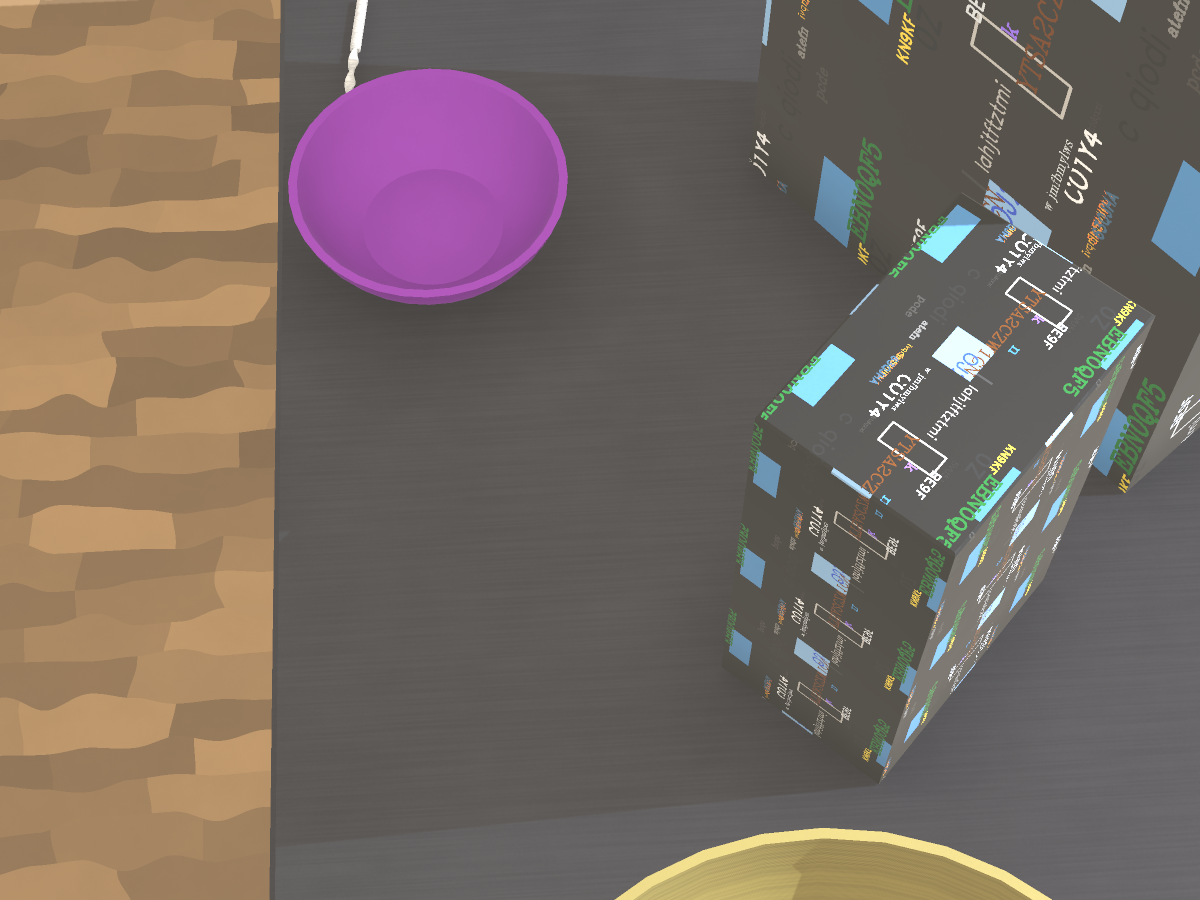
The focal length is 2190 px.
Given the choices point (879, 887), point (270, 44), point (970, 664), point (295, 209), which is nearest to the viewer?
point (879, 887)

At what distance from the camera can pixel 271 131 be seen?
1.729 meters

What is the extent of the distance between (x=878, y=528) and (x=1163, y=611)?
19.5 cm

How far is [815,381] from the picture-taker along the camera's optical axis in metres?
0.565

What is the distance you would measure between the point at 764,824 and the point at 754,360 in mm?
168

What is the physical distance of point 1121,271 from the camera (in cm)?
65.7

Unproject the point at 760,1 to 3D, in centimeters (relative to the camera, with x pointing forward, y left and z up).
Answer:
(83.6, -6.1, 17.1)

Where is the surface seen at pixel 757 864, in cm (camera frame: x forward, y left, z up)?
(60.8, -4.4, -11.5)

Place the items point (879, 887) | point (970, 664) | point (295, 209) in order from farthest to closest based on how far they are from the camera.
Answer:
point (295, 209) → point (970, 664) → point (879, 887)

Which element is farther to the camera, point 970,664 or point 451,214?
point 451,214

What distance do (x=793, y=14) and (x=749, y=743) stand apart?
236 mm

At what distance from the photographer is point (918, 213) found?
72.8 centimetres

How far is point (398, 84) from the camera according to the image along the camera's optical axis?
2.555ft

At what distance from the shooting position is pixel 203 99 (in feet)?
5.722

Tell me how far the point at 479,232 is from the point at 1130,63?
26.5 centimetres

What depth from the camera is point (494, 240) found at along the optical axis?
2.554 ft

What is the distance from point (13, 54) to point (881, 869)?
1351 millimetres

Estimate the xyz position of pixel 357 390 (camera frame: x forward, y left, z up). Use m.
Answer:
(0.753, 0.083, 0.020)

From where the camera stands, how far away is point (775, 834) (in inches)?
23.63

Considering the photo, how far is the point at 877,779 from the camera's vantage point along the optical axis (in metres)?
0.682

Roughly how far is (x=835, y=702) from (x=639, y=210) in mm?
215

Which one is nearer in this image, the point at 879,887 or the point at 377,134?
the point at 879,887

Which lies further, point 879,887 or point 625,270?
point 625,270
